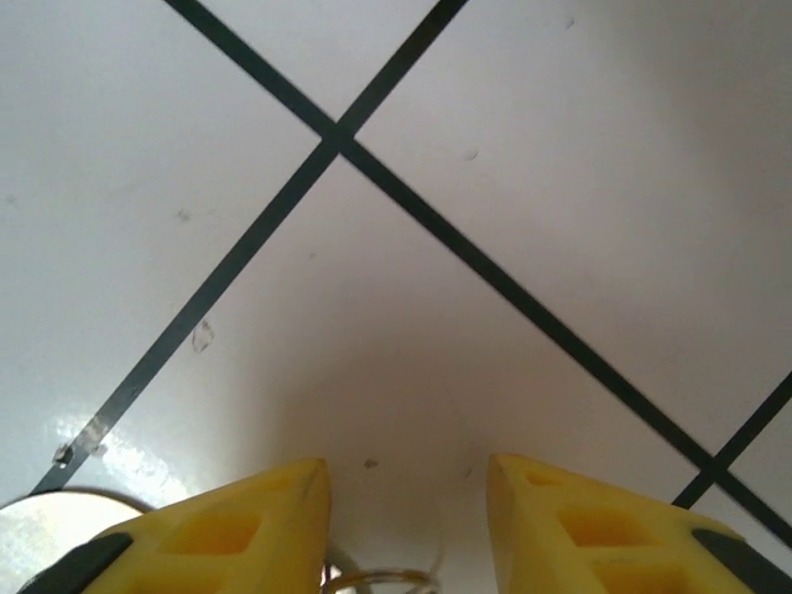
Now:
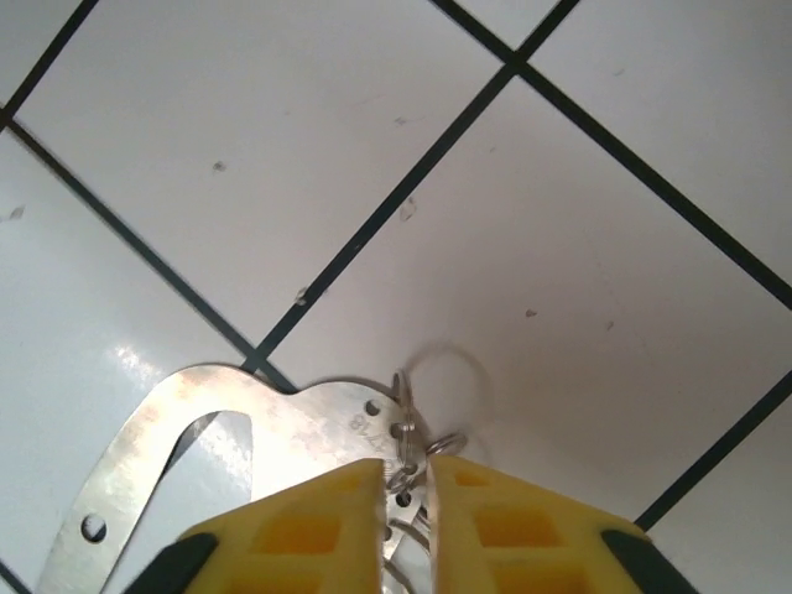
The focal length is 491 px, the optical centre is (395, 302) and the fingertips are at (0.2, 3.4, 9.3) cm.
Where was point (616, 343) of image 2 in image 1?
[476, 491]
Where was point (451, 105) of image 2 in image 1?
[252, 194]
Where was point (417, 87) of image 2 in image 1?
[204, 166]
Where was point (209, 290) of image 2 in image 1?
out of view
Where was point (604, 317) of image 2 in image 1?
[460, 463]
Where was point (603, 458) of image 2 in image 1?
out of view
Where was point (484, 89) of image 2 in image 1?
[298, 172]
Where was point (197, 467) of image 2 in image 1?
out of view
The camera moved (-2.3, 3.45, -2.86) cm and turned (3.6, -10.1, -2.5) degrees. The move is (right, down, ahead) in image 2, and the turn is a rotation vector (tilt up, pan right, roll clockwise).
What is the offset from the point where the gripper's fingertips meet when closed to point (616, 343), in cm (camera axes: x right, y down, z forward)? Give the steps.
Match in image 1: (476, 491)
Lens distortion: small
Without the rotation = (476, 491) rotated by (-3.6, 10.1, 2.5) degrees = (562, 543)
Parallax in y = 543 − 343 = 200 px
Pixels from centre = 543 − 302 = 241 px
Depth = (focal length × move down − pixels from centre × move ahead) ÷ parallax = (491 × 3.45 − 241 × (-2.86)) ÷ 200 = (1693.95 − (-689.26)) ÷ 200 = 2383.21 ÷ 200 = 11.9 cm
Right of the camera = (x − centre x) × depth ÷ focal length = (616 − 395) × 11.9 ÷ 491 = 5.4 cm
Down from the camera = (y − centre y) × depth ÷ focal length = (343 − 302) × 11.9 ÷ 491 = 1.0 cm
Offset = (right, down, depth) − fingertips = (5.4, 1.0, 11.9) − (0.2, 3.4, 9.3) = (5.2, -2.4, 2.6) cm
Is that point where the fingertips would close? no
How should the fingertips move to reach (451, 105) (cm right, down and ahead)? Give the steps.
Match in image 1: (252, 194)
Lens distortion: small
Without the rotation = (252, 194) rotated by (-3.6, 10.1, 2.5) degrees = (347, 225)
Parallax in y = 225 − 105 = 120 px
Pixels from centre = 225 − 302 = -77 px
Depth = (focal length × move down − pixels from centre × move ahead) ÷ parallax = (491 × 3.45 − (-77) × (-2.86)) ÷ 120 = (1693.95 − 220.22) ÷ 120 = 1473.73 ÷ 120 = 12.3 cm
Right of the camera = (x − centre x) × depth ÷ focal length = (451 − 395) × 12.3 ÷ 491 = 1.4 cm
Down from the camera = (y − centre y) × depth ÷ focal length = (105 − 302) × 12.3 ÷ 491 = -4.9 cm
Offset = (right, down, depth) − fingertips = (1.4, -4.9, 12.3) − (0.2, 3.4, 9.3) = (1.2, -8.3, 3.0) cm
Is that point where the fingertips would close? no
